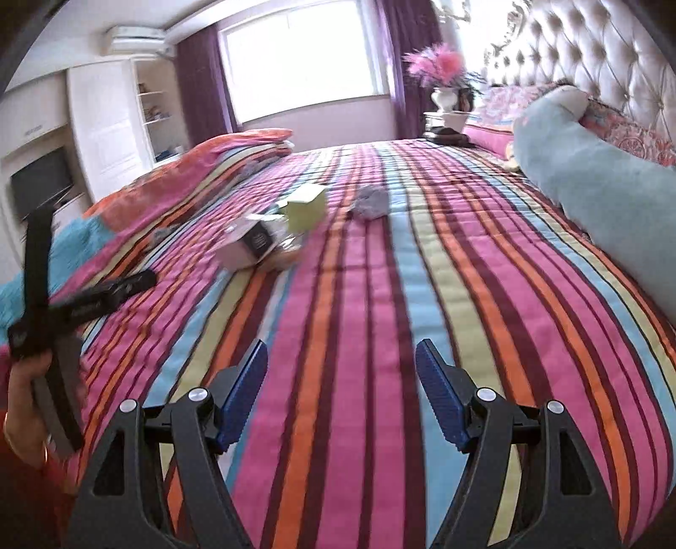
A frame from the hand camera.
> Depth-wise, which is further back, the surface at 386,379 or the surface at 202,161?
the surface at 202,161
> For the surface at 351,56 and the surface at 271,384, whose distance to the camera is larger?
the surface at 351,56
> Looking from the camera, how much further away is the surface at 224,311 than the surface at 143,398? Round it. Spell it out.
ten centimetres
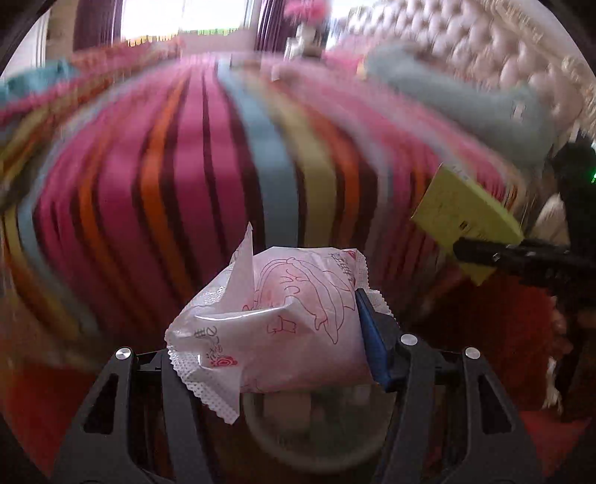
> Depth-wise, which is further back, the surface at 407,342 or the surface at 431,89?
the surface at 431,89
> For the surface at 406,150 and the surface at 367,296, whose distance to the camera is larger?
the surface at 406,150
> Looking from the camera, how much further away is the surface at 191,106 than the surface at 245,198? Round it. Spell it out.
five centimetres
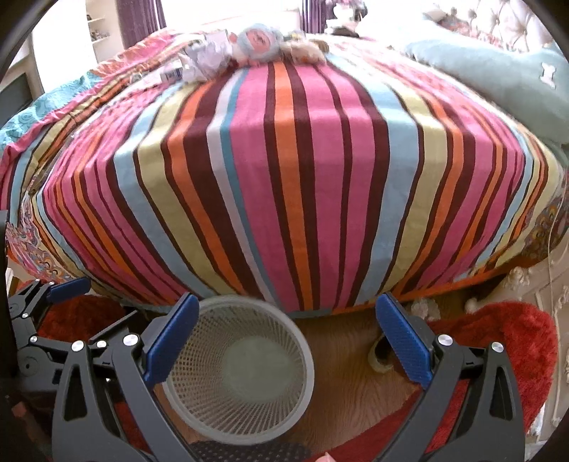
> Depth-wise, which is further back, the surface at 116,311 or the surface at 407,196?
the surface at 116,311
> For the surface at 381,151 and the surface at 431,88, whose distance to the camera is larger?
the surface at 431,88
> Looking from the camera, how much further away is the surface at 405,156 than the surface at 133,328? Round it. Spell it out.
five centimetres
